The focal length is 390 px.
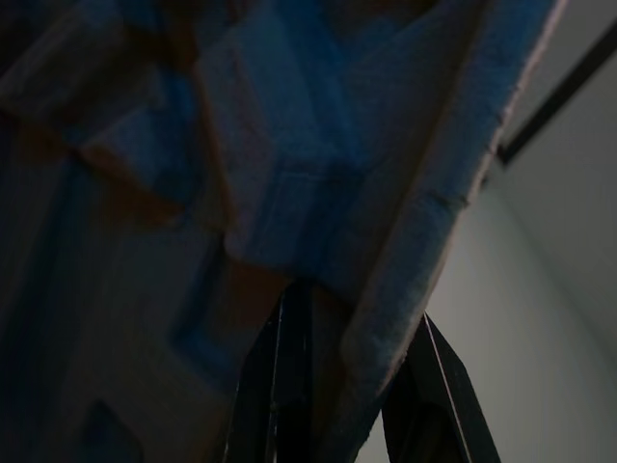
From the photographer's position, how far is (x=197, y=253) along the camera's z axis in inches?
4.63

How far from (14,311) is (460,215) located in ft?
0.53

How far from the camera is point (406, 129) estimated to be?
82mm

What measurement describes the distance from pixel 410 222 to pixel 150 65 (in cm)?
9.9

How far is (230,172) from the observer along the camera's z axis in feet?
0.30

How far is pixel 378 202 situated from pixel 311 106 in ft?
0.09

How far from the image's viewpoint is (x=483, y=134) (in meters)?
0.06

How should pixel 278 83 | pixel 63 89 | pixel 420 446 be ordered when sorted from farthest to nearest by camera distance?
pixel 63 89 > pixel 278 83 > pixel 420 446

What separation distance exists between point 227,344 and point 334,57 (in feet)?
0.27

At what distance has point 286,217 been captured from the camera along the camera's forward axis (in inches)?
3.52

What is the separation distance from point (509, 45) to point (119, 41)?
0.358 feet

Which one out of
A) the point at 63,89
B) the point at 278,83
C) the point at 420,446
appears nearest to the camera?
the point at 420,446

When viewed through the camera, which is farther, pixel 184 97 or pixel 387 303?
pixel 184 97

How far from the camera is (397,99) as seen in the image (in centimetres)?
8.3

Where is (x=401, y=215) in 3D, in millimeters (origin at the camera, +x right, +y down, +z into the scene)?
(16, -2, 67)

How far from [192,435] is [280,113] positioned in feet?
0.29

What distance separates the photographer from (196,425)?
106mm

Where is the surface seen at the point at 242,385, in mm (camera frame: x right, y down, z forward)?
(-12, 28, 69)

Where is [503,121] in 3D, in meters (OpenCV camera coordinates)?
(0.031, -0.017, 0.062)

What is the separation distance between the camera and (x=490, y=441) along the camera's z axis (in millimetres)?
61

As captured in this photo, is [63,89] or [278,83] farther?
[63,89]

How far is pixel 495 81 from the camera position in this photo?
6.2 centimetres
